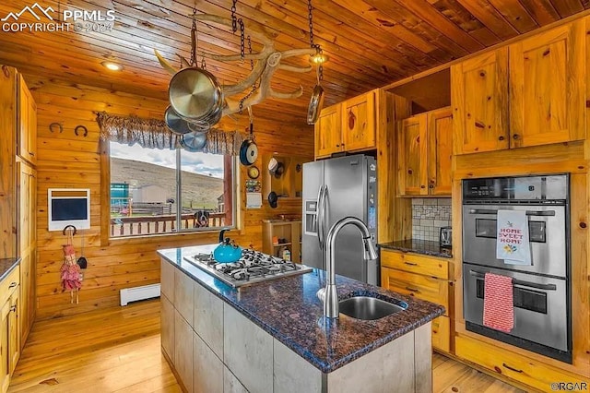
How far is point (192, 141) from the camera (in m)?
3.021
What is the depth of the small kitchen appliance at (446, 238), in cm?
290.2
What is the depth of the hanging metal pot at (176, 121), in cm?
221.5
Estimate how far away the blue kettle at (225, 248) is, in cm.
200.6
